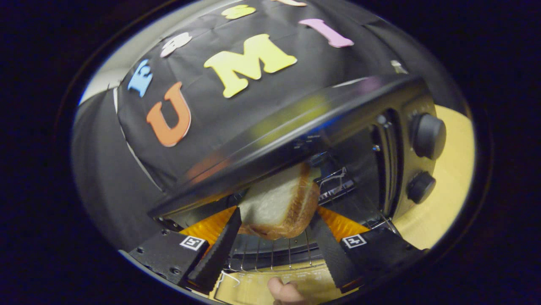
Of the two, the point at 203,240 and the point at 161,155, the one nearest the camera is the point at 203,240.
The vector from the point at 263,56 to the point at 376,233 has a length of 66.0 centimetres.
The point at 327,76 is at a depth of 42.1 centimetres.
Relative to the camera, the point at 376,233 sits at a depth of 6.3 centimetres.
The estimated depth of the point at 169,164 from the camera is 54.2 centimetres.
